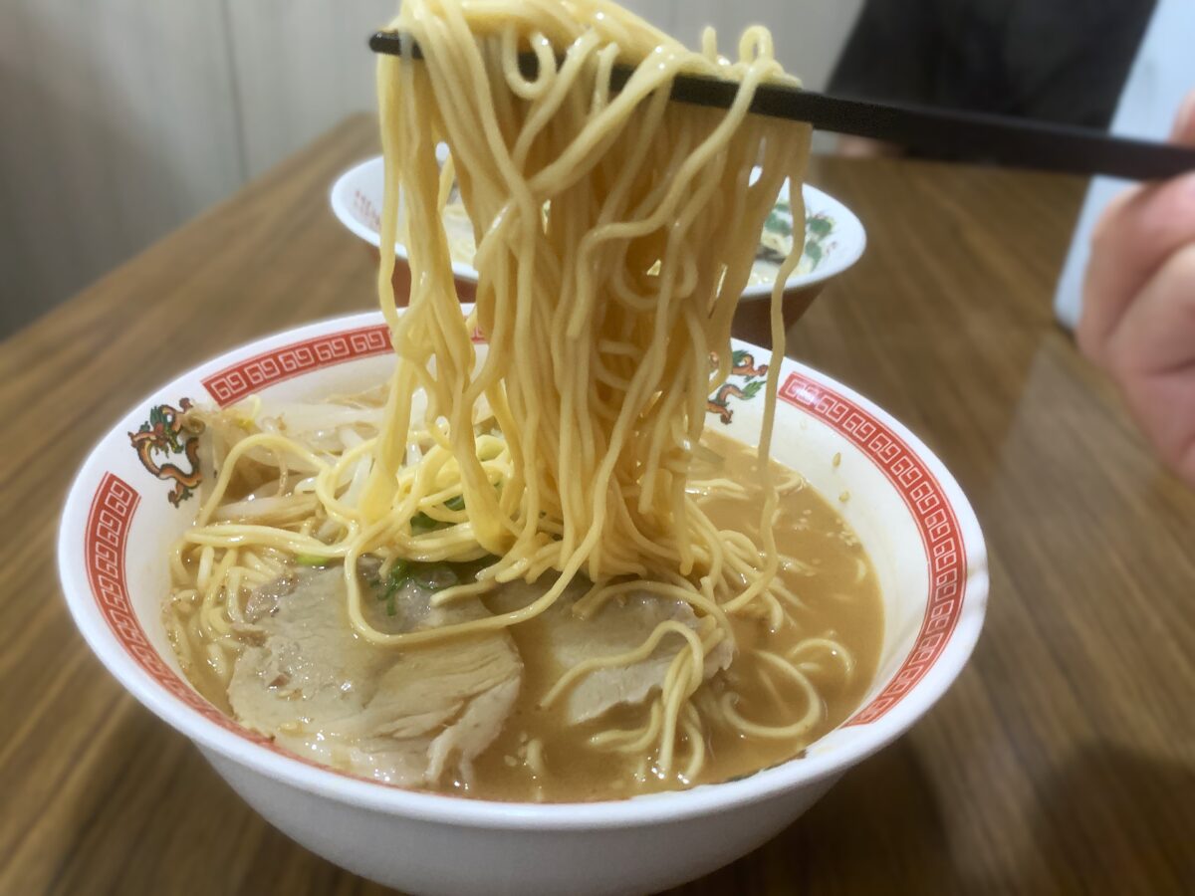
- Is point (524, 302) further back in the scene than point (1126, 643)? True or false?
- false
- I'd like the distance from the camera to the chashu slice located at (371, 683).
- 0.299 meters
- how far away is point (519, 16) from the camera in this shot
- 0.260 meters
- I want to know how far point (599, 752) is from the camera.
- 0.295 meters
